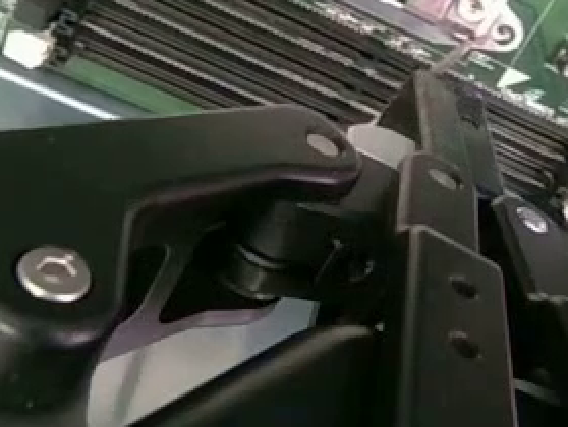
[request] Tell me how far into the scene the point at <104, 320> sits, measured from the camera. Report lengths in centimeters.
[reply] 7.3 cm.
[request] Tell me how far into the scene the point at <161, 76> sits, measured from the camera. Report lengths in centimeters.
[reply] 21.5 cm.
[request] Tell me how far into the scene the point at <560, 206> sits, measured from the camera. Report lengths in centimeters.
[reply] 21.2 cm.
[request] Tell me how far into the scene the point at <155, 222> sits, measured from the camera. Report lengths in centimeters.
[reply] 9.1 cm.
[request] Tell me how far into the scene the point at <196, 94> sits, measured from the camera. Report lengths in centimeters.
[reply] 21.8 cm.
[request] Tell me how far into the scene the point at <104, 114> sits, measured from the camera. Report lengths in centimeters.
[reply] 21.9 cm.
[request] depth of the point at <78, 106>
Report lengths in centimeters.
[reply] 21.8 cm.
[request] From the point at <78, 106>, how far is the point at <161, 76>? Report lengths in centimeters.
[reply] 2.3 cm.
